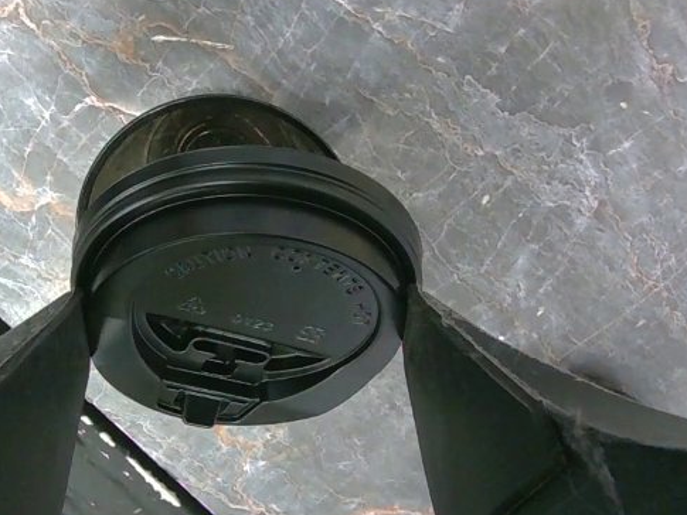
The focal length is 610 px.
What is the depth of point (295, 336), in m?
0.150
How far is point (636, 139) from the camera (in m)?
0.288
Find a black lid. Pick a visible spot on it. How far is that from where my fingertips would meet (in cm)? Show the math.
Where the fingertips would meet: pixel (248, 304), depth ≈ 15.0 cm
Black lid: pixel (247, 246), depth ≈ 12.8 cm
Ahead = object depth - fingertip depth = 12.8 - 15.0 = -2.2 cm
Right of the fingertips ≈ 0.0 cm
Down from the fingertips ≈ -1.4 cm
Straight-line distance = √(ahead² + right² + down²) = √((-2.2)² + 0.0² + (-1.4)²) = 2.6 cm
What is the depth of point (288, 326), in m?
0.147
